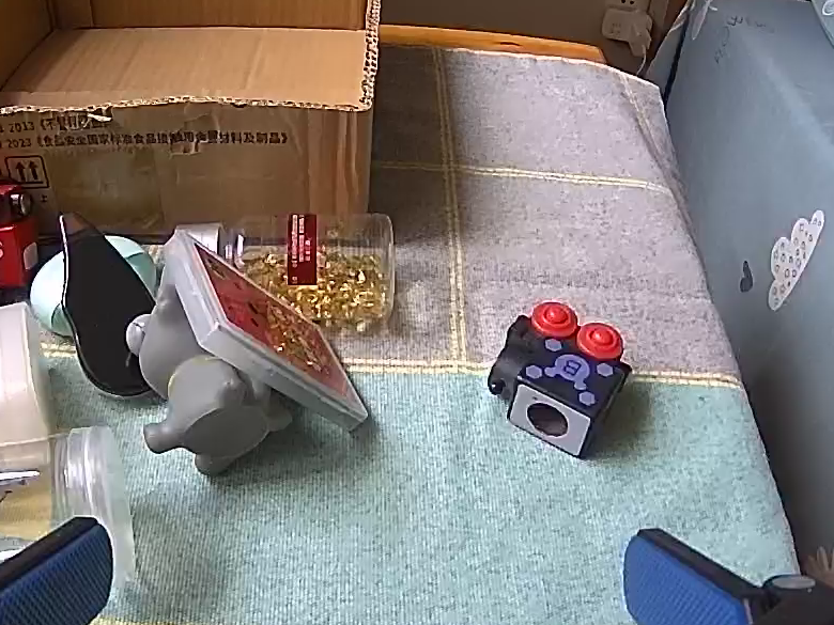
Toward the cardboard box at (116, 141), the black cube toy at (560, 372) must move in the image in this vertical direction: up.
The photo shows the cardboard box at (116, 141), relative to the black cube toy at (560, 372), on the left.
